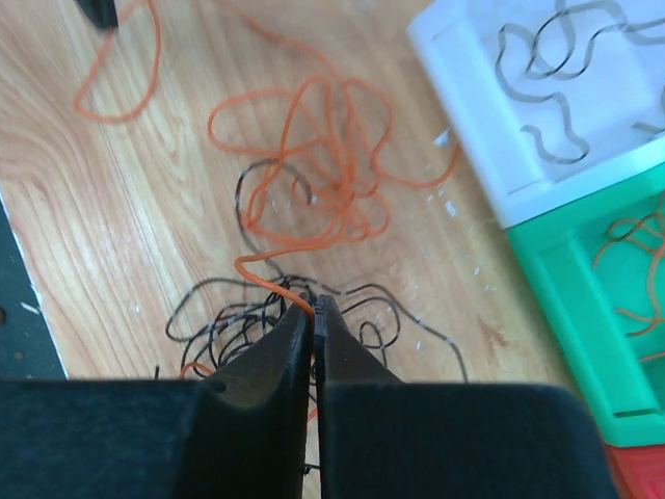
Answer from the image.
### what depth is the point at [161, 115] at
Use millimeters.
228 millimeters

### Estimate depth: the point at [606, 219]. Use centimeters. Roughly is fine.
27 centimeters

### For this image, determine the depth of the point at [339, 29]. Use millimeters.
258 millimeters

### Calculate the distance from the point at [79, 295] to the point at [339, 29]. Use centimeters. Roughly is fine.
20 centimeters

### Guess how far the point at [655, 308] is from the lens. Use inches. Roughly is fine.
11 inches

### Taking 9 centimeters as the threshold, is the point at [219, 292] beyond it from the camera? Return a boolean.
True

